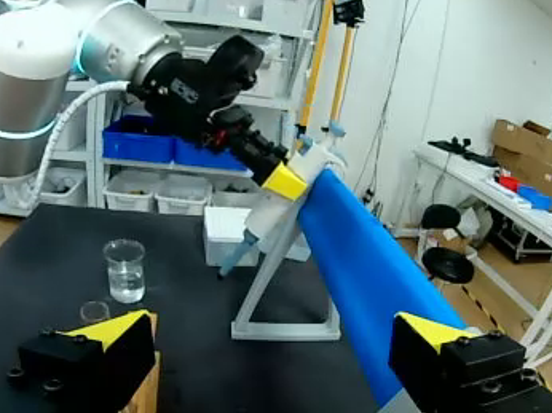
The pipette at x=264, y=216 is how far from the camera, in cm? -> 36.7 cm
Looking from the camera, how much further away is the point at x=233, y=195 than the point at x=436, y=273, in cm? -> 63.7 cm
What is the depth separation between the point at x=75, y=32 and the point at x=63, y=219, the farther of the two, in cm? -> 42.1 cm
Guess how far the point at x=450, y=279 is from the lens. (Unit: cm) -> 154.0 cm
So how far is the pipette at x=264, y=216 from the point at x=436, y=273, in cm? -> 153.1 cm
Is the point at x=342, y=195 more in the foreground than the point at x=503, y=144? -> yes
Quick check: how far is the point at x=233, y=195 from the point at x=342, y=195, in cm? -> 195.2 cm
Distance of the point at x=63, y=219 relative to the point at x=75, y=32, in cm? -> 55.4 cm
